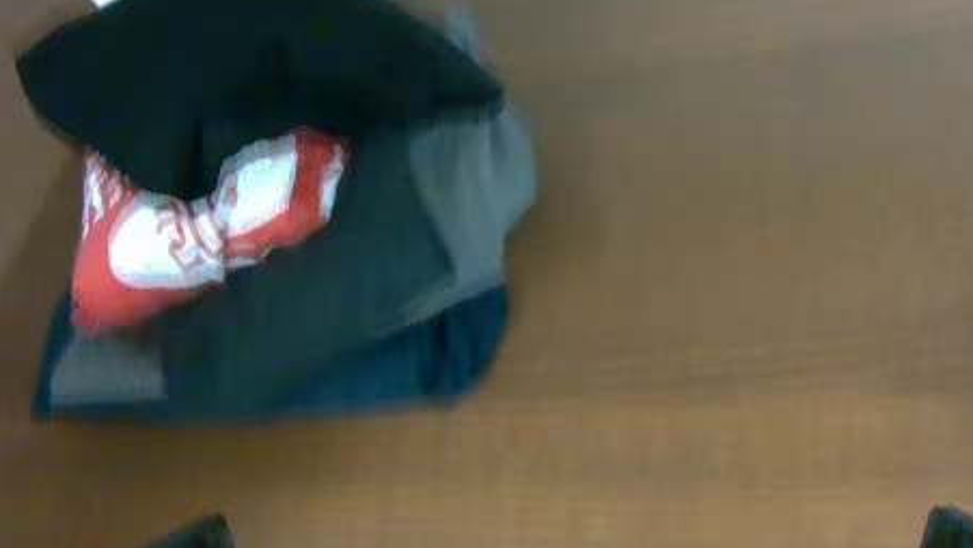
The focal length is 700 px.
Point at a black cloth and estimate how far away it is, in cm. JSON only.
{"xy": [249, 48], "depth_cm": 31.8}
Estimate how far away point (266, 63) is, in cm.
32.2
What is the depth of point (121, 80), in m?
0.321
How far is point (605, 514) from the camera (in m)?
0.356
